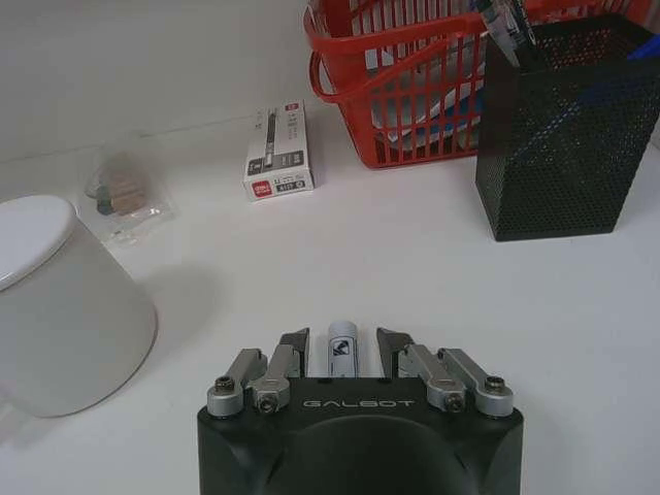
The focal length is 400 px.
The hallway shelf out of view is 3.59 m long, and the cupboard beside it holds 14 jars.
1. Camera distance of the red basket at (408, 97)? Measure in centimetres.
29.7 centimetres
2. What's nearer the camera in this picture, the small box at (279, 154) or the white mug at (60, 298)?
the white mug
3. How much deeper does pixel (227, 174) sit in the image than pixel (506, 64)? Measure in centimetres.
18.9 centimetres
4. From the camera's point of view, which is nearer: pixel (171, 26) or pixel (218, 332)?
pixel (218, 332)
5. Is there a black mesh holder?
Yes, a black mesh holder stands on the right.
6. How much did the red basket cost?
The photo can't show what the red basket cost, so I can't tell.
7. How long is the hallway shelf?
3.59 m
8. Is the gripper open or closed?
The gripper is open, with a gap between its fingers.
